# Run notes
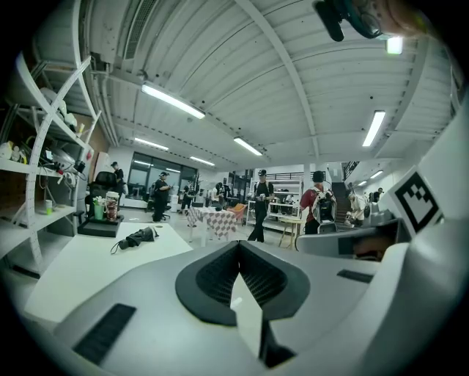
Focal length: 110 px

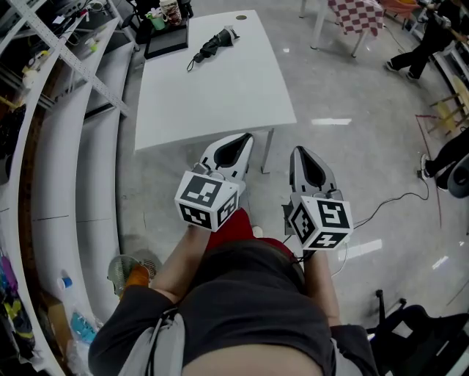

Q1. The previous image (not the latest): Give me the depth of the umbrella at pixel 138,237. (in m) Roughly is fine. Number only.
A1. 0.4

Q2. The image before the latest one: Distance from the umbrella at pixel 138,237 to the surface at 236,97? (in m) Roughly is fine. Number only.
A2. 2.4

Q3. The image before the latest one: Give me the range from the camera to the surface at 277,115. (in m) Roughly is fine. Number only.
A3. 2.1

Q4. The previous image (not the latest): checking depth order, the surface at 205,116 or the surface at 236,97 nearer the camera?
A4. surface at 236,97

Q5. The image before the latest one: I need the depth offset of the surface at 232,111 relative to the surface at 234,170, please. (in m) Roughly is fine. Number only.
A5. -3.1

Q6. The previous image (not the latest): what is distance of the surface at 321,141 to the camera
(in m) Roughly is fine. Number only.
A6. 2.6

